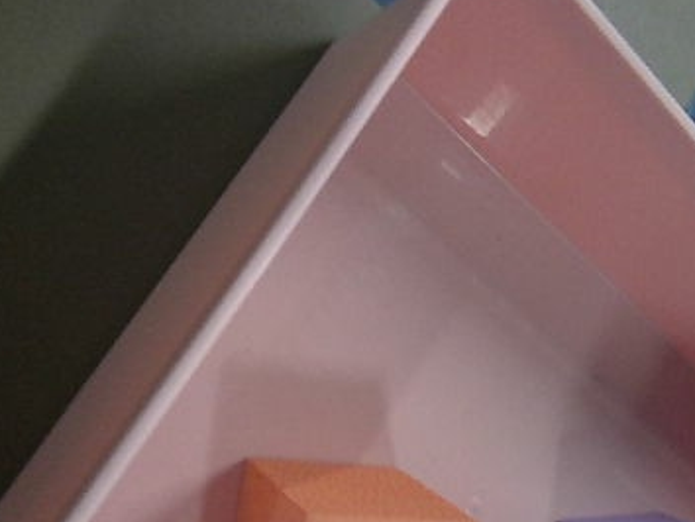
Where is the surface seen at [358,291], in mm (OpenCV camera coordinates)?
(4, 11, 334)

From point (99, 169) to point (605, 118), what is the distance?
163 mm

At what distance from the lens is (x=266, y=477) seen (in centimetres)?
30.0

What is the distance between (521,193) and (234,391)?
137 millimetres

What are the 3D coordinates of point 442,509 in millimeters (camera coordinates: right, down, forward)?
(31, 81, 294)

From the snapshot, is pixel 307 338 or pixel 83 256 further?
pixel 307 338

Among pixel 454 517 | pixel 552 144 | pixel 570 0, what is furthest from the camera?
pixel 552 144

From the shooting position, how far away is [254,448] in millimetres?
320

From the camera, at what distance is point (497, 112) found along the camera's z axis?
1.034 feet

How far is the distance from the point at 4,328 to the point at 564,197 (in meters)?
0.200

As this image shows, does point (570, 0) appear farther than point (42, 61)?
No

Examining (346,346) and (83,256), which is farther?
(346,346)

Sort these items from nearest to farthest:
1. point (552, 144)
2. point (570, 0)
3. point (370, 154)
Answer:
point (570, 0) → point (552, 144) → point (370, 154)

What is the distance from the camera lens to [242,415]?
0.318m

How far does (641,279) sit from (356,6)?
154 millimetres

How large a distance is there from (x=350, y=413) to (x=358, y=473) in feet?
0.080

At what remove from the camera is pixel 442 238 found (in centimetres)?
34.8

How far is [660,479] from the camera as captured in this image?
398mm

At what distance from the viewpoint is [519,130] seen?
1.042ft

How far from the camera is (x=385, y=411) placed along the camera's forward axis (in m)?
0.341

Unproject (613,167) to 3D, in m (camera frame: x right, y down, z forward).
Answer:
(0.089, -0.031, 0.302)

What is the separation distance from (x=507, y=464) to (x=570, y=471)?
0.107 ft

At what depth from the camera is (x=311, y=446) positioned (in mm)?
329
